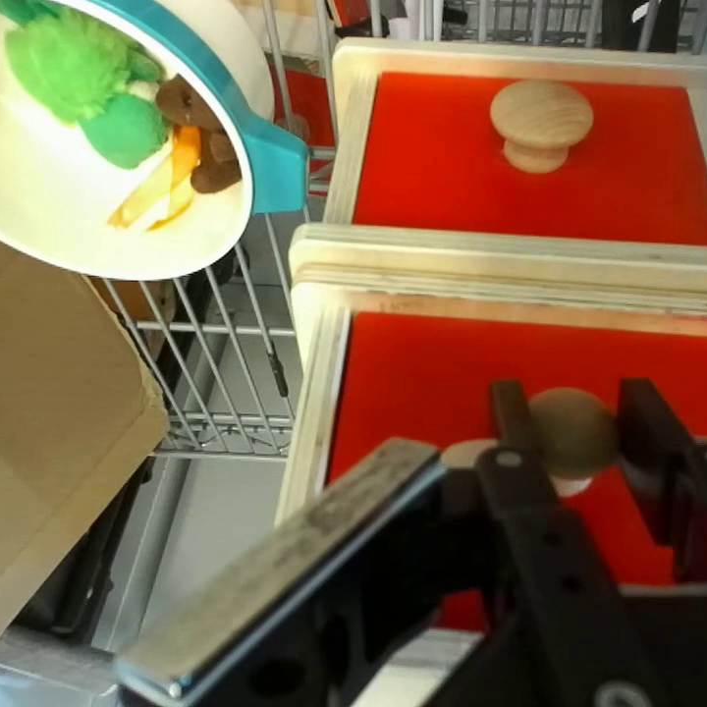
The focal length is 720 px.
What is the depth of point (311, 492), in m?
0.165
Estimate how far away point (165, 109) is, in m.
0.267
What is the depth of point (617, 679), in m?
0.071
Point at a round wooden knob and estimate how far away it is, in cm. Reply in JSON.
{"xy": [542, 111], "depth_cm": 22.8}
